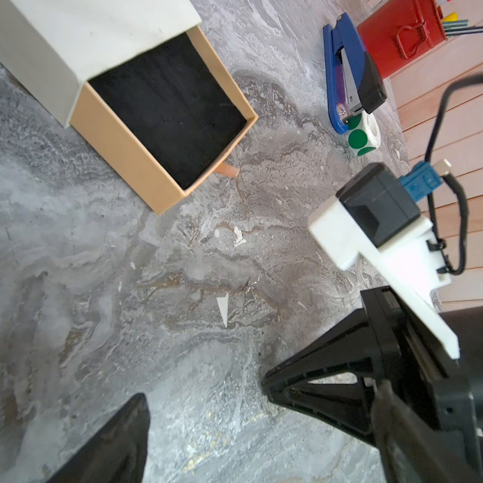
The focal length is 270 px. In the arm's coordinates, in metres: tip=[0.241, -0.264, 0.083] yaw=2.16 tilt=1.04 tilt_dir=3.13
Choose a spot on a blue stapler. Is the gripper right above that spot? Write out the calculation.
Blue stapler: at (355, 83)
Going straight down, the gripper lands at: (169, 381)
Offset right in the image: about 0.180 m
Offset up in the image: about 0.293 m
Image right, in the arm's axes = (cos(yaw), sin(yaw)) = (cos(2.16), sin(2.16)) = (-0.556, 0.831)
Image up, in the arm's axes = (-sin(yaw), cos(yaw)) = (-0.831, -0.556)
Move = offset right * image right + offset up * image up = 0.180 * (-0.556, 0.831) + 0.293 * (-0.831, -0.556) = (-0.344, -0.013) m
New position = tip + move = (0.241, -0.264) + (-0.344, -0.013) = (-0.103, -0.277) m
Length of the move = sqrt((-0.344)^2 + (-0.013)^2) = 0.344 m
Lined up (within 0.02 m)? 0.344 >= 0.02, so no
